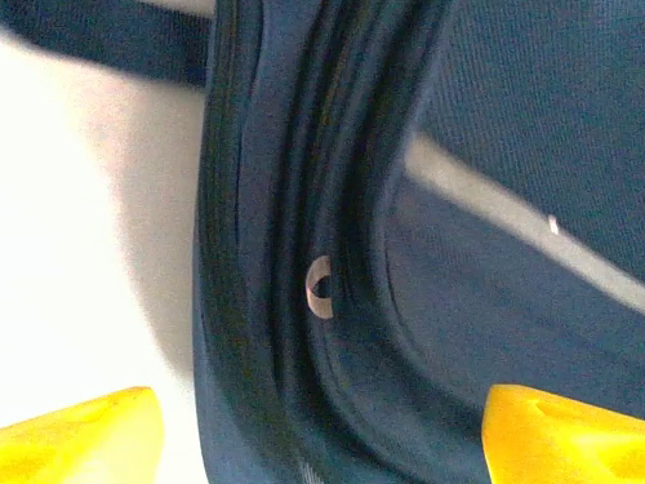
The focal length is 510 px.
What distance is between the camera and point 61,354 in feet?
0.551

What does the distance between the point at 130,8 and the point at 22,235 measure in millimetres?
80

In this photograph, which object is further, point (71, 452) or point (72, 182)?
point (72, 182)

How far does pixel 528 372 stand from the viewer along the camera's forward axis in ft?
0.650

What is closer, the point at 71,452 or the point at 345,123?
the point at 71,452

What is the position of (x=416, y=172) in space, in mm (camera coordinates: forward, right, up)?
(171, 32, 24)

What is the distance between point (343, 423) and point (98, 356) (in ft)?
0.282

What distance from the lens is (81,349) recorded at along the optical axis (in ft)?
0.559

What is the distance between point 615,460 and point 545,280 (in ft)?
0.437

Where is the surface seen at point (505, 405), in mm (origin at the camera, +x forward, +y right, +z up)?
(86, 30, -27)

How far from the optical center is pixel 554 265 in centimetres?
20.0

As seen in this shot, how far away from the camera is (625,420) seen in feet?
0.251

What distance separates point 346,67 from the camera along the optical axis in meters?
0.153

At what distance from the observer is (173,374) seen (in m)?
0.186

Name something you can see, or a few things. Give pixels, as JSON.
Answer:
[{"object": "little silver ring", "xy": [319, 287]}]

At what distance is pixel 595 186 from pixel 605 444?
0.160 meters

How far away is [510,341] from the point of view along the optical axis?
0.194 meters
